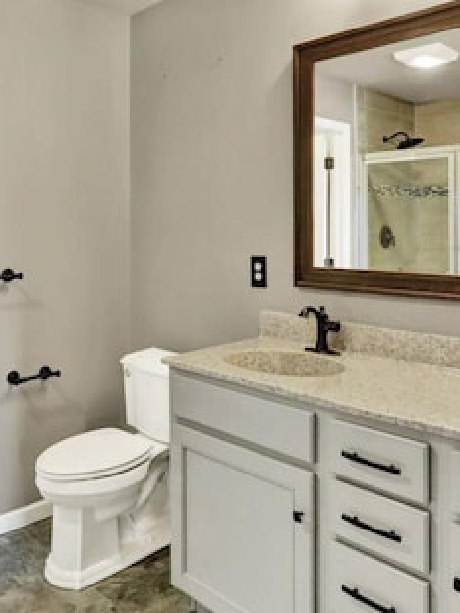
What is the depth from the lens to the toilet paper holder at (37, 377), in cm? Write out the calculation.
Edge pixels: (5, 380), (61, 372)
Physical size across the line of sight ≈ 25.9 cm
Apparent size = √((61 - 5)² + (380 - 372)²) = 57 px
Focal length ≈ 580 px
Depth = focal length × physical size / apparent size = 580 × 25.9 / 57 = 263.5 cm
